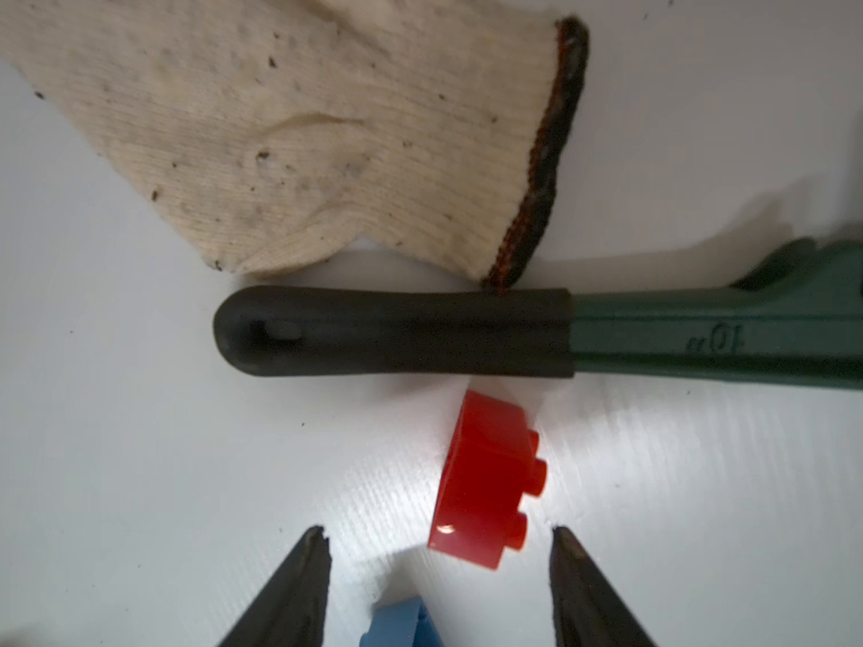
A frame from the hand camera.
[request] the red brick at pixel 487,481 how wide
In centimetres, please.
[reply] 2.7 centimetres
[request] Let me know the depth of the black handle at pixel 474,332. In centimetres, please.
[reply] 10.3 centimetres
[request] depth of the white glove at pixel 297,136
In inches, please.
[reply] 4.0 inches
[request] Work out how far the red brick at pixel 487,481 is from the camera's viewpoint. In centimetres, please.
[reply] 9.9 centimetres
